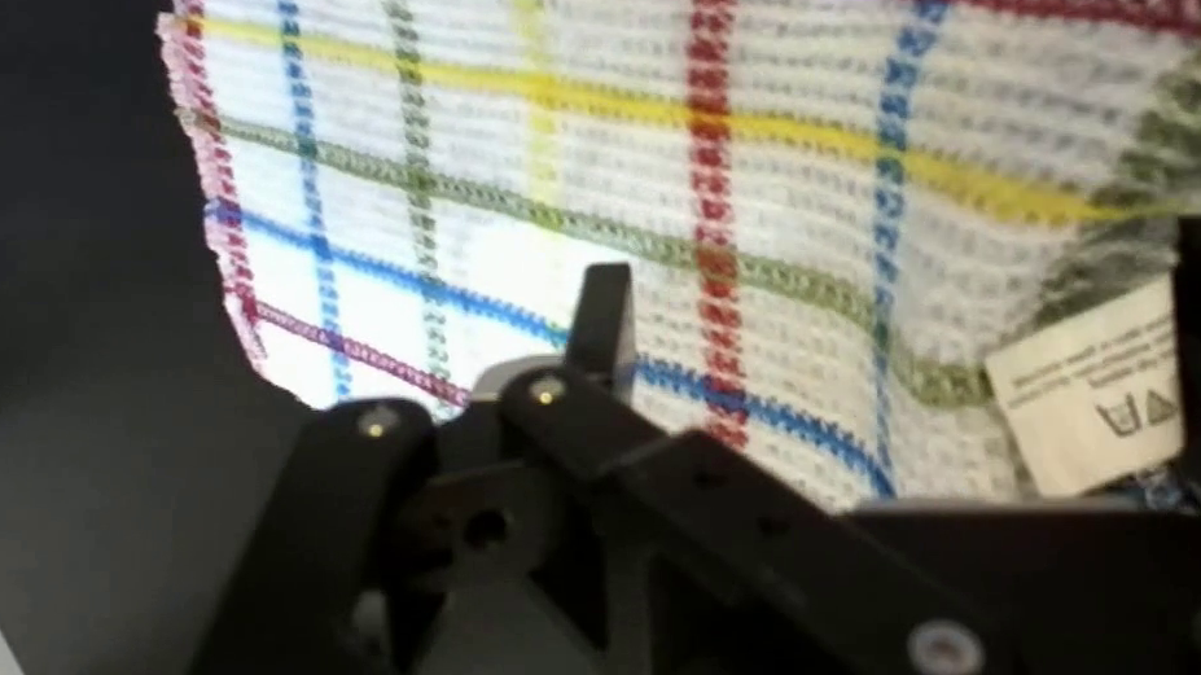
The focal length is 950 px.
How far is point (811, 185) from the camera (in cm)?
16.6
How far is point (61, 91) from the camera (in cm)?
32.3
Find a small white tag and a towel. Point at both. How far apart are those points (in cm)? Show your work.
Small white tag: pixel (1082, 378), depth ≈ 13.7 cm
Towel: pixel (818, 25), depth ≈ 15.6 cm
Offset in the image plane ≈ 6.6 cm
Depth offset = 15.6 - 13.7 = 1.9 cm
Straight-line distance = √(offset in the image plane² + depth offset²) = √(6.6² + 1.9²) = 6.9 cm
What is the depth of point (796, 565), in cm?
7.9
